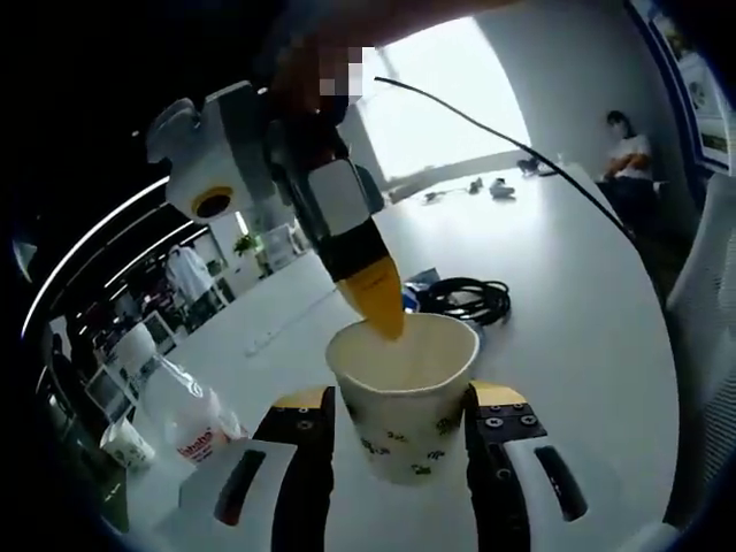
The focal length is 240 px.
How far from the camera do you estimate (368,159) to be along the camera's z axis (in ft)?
8.84

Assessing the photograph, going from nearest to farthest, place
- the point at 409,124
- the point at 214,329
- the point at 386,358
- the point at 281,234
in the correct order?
the point at 386,358 → the point at 214,329 → the point at 409,124 → the point at 281,234

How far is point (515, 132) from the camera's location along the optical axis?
169.8 centimetres

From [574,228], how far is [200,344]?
3.287 feet

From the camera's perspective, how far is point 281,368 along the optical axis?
0.32m

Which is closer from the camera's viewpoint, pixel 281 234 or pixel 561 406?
pixel 561 406

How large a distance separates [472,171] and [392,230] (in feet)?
5.78

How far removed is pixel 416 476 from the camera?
94 mm

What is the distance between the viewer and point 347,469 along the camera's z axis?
0.509ft

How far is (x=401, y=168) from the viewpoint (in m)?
2.56

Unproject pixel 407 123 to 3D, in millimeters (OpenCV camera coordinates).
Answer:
(153, -1717, 2216)

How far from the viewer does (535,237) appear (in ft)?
1.34

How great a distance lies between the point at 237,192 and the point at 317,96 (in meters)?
0.07

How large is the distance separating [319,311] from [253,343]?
0.528 ft

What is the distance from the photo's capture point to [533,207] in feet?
1.87

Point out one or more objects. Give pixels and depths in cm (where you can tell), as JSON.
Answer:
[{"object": "cup", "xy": [405, 397], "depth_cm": 7.8}, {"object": "seated person", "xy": [627, 162]}, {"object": "white table", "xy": [575, 334], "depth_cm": 18.9}, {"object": "clear bottle", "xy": [190, 420]}]

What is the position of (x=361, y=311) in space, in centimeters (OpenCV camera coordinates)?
(-1.6, 1.4, 12.0)

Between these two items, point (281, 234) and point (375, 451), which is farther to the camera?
point (281, 234)
